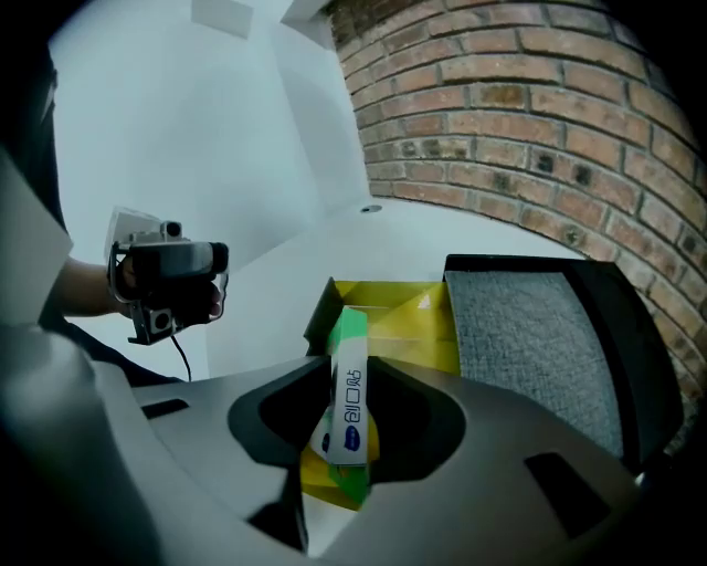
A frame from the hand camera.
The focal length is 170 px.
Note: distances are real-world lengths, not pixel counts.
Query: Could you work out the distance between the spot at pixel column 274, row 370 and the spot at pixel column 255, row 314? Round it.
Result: Around 9 inches
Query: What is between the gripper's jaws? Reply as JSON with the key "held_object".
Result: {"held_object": "a slim white and green carton with a blue logo"}
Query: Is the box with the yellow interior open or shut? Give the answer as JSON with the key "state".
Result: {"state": "open"}
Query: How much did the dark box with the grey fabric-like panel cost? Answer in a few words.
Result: Can't tell from the photo.
